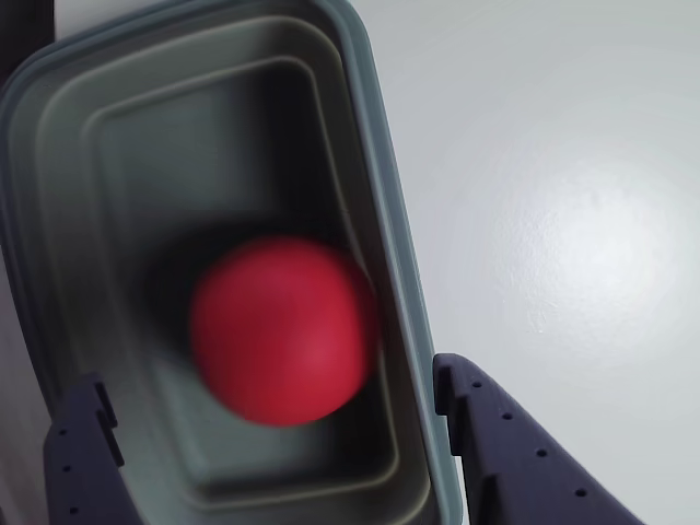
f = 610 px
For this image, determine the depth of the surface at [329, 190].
From the viewpoint of this photo, the surface at [329, 190] is 0.208 m away.
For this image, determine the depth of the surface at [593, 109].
From the viewpoint of this photo, the surface at [593, 109] is 0.222 m away.
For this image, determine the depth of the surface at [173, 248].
From the viewpoint of this photo, the surface at [173, 248] is 0.208 m away.
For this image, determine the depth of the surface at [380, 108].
From the viewpoint of this photo, the surface at [380, 108] is 0.146 m away.
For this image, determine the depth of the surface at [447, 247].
From the viewpoint of this photo, the surface at [447, 247] is 0.224 m away.
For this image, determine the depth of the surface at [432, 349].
From the viewpoint of this photo, the surface at [432, 349] is 0.157 m away.
